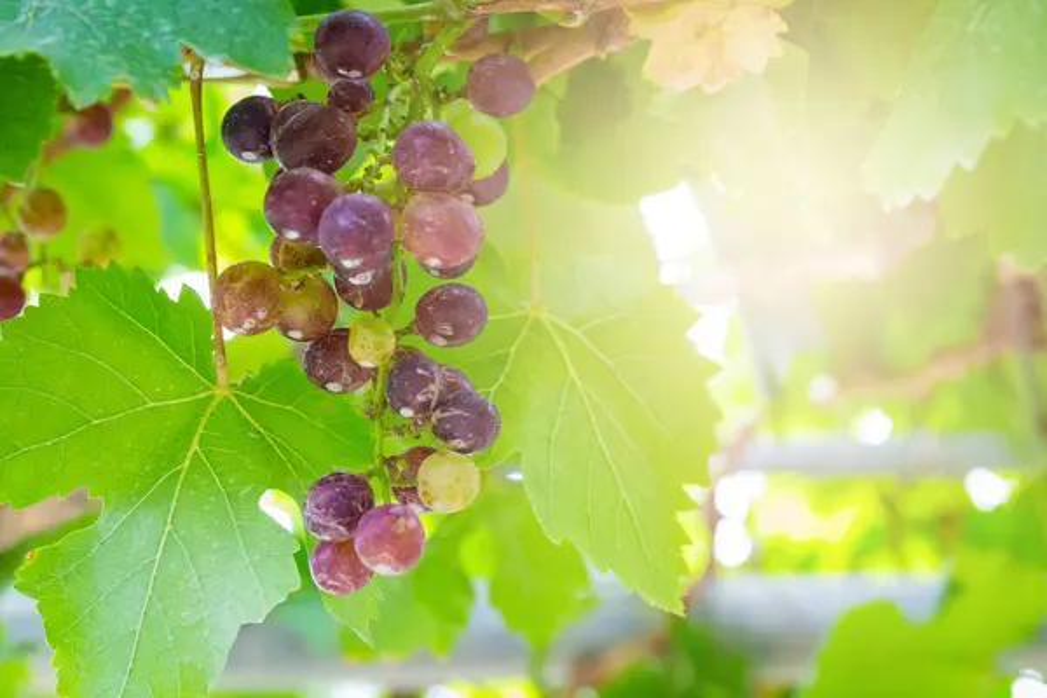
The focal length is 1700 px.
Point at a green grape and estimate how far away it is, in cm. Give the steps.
Location: (477, 135)
Endpoints: (452, 102), (499, 166)
Size in the image = √((499 - 452)² + (166 - 102)²) = 79 px
Physical size ≈ 2.2 cm
Distance = focal length × physical size / size in the image = 1700 × 2.2 / 79 = 47.3 cm
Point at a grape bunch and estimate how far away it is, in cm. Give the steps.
Location: (356, 262)
Endpoints: (372, 16), (383, 571)
Size in the image = √((383 - 372)² + (571 - 16)²) = 555 px
Physical size ≈ 14.5 cm
Distance = focal length × physical size / size in the image = 1700 × 14.5 / 555 = 44.4 cm
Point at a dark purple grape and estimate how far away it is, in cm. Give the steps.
Location: (358, 238)
Endpoints: (353, 194), (363, 285)
Size in the image = √((363 - 353)² + (285 - 194)²) = 92 px
Physical size ≈ 2.2 cm
Distance = focal length × physical size / size in the image = 1700 × 2.2 / 92 = 40.7 cm
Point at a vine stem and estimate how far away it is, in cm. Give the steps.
Location: (206, 210)
Endpoints: (196, 56), (224, 388)
Size in the image = √((224 - 196)² + (388 - 56)²) = 333 px
Physical size ≈ 9.5 cm
Distance = focal length × physical size / size in the image = 1700 × 9.5 / 333 = 48.5 cm
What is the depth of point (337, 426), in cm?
48.4
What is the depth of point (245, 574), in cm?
46.5
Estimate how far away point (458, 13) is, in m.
0.45
